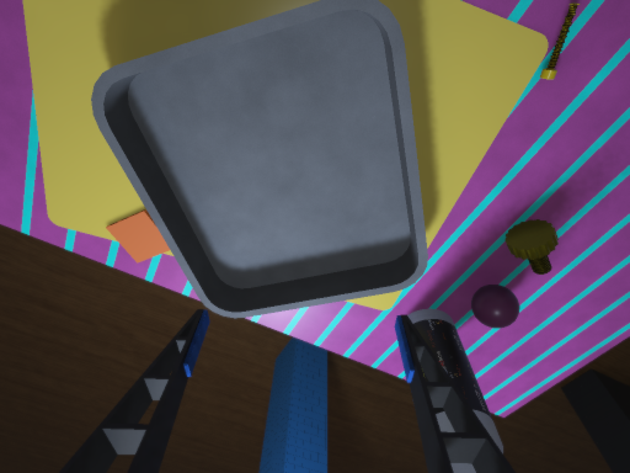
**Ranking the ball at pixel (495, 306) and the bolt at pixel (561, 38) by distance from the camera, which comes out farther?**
The ball

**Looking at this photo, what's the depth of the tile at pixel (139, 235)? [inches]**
13.2 inches

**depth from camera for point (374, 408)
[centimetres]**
213.0 centimetres

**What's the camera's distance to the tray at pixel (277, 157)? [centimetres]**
29.0 centimetres

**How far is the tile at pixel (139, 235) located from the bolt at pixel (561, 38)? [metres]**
0.373 metres

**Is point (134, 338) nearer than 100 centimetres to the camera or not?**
No

